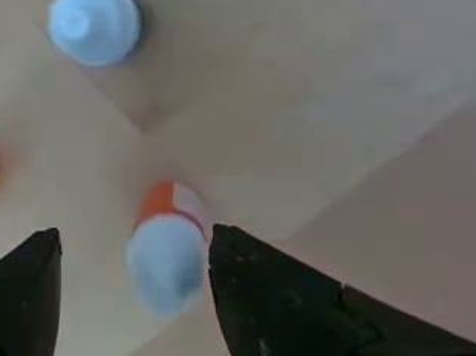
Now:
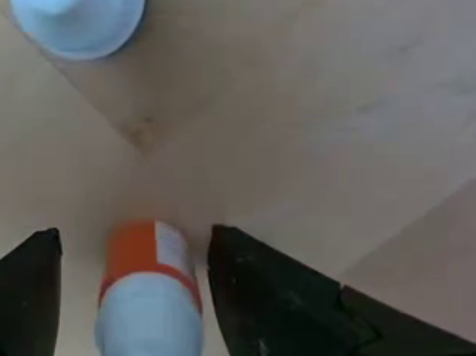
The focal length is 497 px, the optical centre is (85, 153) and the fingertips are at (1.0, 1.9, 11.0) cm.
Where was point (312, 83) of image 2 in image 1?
[275, 80]
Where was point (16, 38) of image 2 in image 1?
[52, 51]
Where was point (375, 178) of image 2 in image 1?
[326, 149]
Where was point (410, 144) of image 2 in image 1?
[352, 124]
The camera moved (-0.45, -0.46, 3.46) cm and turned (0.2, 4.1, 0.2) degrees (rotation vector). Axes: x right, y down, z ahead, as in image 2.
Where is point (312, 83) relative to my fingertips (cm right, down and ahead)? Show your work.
Same point in image 1: (275, 80)
Lens distortion: small
Without the rotation = (275, 80) rotated by (-0.2, -4.1, -0.2) degrees = (235, 83)
Parallax in x = 235 - 312 = -77 px
Pixels from centre = 235 - 85 = 150 px
Depth = (focal length * move right - pixels from centre * move ahead) / parallax = (497 * (-0.45) - 150 * 3.46) / (-77) = (-223.65 - 519) / (-77) = -742.65 / (-77) = 9.6 cm
Right of the camera = (x - centre x) * depth / focal length = (312 - 85) * 9.6 / 497 = 4.4 cm
Down from the camera = (y - centre y) * depth / focal length = (83 - 153) * 9.6 / 497 = -1.4 cm
Offset = (right, down, depth) - fingertips = (4.4, -1.4, 9.6) - (1.0, 1.9, 11.0) = (3.4, -3.3, -1.4) cm
Would closing now pinch that exact spot? no
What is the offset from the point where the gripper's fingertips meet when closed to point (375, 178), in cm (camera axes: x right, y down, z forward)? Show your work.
Same point in image 1: (326, 149)
Lens distortion: small
Without the rotation = (326, 149) rotated by (-0.2, -4.1, -0.2) degrees = (283, 150)
Parallax in x = 283 - 375 = -92 px
Pixels from centre = 283 - 85 = 198 px
Depth = (focal length * move right - pixels from centre * move ahead) / parallax = (497 * (-0.45) - 198 * 3.46) / (-92) = (-223.65 - 685.08) / (-92) = -908.73 / (-92) = 9.9 cm
Right of the camera = (x - centre x) * depth / focal length = (375 - 85) * 9.9 / 497 = 5.8 cm
Down from the camera = (y - centre y) * depth / focal length = (178 - 153) * 9.9 / 497 = 0.5 cm
Offset = (right, down, depth) - fingertips = (5.8, 0.5, 9.9) - (1.0, 1.9, 11.0) = (4.8, -1.4, -1.1) cm
Would closing now pinch that exact spot? maybe
